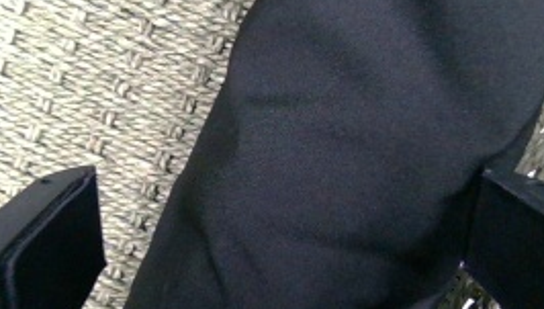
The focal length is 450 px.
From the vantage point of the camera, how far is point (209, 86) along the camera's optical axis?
179 mm

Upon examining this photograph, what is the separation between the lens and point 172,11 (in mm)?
177

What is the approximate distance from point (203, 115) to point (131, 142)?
0.032m

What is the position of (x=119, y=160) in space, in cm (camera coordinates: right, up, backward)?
(-6.4, -0.3, -18.3)

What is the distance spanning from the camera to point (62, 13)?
178mm

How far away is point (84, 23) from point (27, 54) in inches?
1.08

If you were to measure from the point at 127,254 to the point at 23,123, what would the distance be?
7.0 centimetres

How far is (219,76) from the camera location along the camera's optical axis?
17.9cm

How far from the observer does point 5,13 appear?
17.8 centimetres

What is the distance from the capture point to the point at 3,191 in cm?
18.6

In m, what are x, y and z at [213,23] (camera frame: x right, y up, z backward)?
(-0.023, 0.051, -0.177)

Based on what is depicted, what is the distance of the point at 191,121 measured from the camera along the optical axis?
0.181m

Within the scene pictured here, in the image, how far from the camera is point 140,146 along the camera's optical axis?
18.3 centimetres

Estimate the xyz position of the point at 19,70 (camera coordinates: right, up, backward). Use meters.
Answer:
(-0.104, 0.034, -0.180)

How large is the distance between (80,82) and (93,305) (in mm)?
97

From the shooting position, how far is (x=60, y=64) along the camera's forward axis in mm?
180

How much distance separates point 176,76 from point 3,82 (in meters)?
0.073

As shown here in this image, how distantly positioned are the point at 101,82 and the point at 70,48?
1.8cm
